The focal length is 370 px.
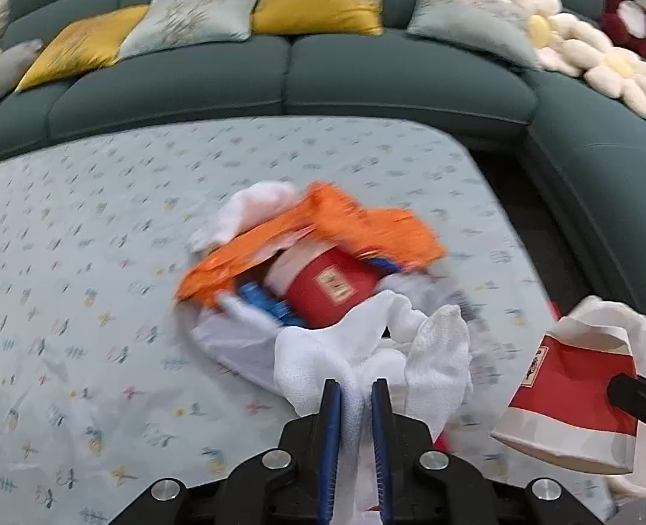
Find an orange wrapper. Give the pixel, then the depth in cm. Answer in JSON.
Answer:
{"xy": [331, 230], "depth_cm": 24.4}

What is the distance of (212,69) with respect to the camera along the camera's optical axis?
31.75 inches

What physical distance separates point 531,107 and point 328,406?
1.071m

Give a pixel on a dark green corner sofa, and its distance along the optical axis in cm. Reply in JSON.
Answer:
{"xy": [414, 76], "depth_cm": 83.3}

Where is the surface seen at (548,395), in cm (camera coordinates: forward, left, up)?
(16.5, -12.5, -7.3)

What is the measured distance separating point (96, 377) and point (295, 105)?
0.775m

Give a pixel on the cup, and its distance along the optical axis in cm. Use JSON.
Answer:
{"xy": [568, 402], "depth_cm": 15.6}

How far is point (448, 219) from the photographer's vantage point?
36.5 cm

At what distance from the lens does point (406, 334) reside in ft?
0.481

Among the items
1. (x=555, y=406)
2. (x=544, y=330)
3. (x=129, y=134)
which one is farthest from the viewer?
(x=129, y=134)

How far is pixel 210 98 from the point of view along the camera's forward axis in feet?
2.661

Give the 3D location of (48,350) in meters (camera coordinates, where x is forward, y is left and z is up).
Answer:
(0.249, 0.245, -0.069)

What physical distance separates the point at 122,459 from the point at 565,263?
1156 millimetres

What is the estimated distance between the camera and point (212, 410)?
0.230 meters

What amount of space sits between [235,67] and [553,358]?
2.994 ft

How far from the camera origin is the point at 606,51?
0.965m

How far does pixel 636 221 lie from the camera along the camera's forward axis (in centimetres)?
52.0

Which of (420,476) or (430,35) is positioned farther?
(430,35)

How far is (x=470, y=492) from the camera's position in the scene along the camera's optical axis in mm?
60

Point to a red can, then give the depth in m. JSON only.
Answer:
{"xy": [325, 289], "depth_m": 0.258}

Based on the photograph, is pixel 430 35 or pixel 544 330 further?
pixel 430 35
